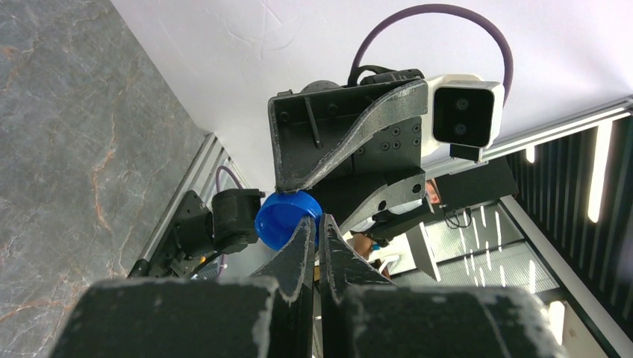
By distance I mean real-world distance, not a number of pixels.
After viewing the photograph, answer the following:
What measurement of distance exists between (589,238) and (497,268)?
3.369ft

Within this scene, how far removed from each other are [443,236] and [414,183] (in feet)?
14.219

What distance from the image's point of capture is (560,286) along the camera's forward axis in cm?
346.5

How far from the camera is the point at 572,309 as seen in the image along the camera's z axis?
3.284 m

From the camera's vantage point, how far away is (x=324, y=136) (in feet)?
0.607

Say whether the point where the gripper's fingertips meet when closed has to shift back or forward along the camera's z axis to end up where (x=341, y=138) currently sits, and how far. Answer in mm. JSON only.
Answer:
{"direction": "forward", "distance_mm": 33}

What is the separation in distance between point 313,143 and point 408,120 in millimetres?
78

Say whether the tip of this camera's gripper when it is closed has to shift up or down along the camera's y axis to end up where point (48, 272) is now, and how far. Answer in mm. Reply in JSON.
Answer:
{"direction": "down", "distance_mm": 74}

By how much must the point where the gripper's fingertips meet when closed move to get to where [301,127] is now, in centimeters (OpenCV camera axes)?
(-1.0, -5.1, 4.8)

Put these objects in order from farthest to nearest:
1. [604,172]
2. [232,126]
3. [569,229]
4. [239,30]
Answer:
[569,229] → [604,172] → [232,126] → [239,30]

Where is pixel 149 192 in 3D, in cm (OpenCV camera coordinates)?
(-26.3, 2.0, 49.0)

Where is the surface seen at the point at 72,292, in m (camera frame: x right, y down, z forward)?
(-0.261, 0.118, 0.334)

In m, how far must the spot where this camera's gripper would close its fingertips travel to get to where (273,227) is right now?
0.021

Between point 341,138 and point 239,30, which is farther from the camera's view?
point 239,30

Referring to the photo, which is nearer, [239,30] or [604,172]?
[239,30]

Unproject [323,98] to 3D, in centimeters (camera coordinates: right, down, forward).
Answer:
(0.1, -5.0, 19.9)

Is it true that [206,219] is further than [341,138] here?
Yes

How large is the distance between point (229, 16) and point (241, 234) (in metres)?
0.415

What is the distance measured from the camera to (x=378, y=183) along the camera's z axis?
0.212m

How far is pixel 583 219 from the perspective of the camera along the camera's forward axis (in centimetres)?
307.1

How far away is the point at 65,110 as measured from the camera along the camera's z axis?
39.6 cm

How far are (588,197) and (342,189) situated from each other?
11.929 ft

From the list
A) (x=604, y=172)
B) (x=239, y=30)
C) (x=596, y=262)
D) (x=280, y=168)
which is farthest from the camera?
(x=596, y=262)

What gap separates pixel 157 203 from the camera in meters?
0.499

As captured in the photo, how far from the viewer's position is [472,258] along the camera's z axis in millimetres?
3976

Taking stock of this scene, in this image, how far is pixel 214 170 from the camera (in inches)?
27.51

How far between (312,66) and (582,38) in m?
0.537
